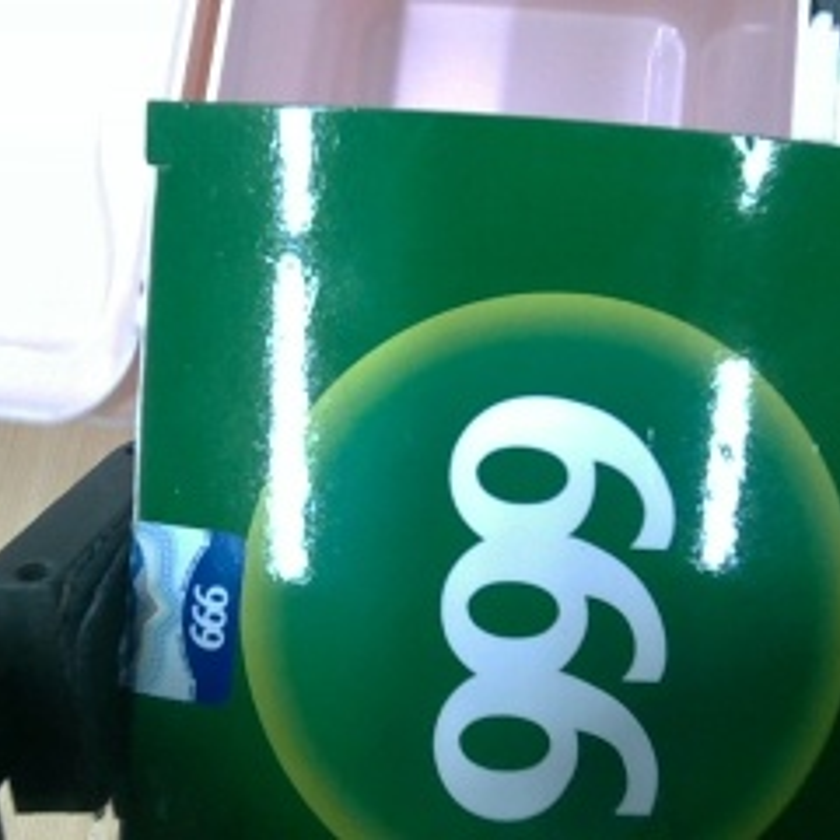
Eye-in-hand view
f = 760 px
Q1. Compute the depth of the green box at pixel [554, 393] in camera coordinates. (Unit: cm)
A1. I'd say 7.1 centimetres.

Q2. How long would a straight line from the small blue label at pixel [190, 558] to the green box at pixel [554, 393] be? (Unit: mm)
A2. Best guess: 38 millimetres.

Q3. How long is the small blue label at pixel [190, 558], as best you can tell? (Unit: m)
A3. 0.016 metres.

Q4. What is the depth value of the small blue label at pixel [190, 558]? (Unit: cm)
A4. Roughly 7.2 centimetres.

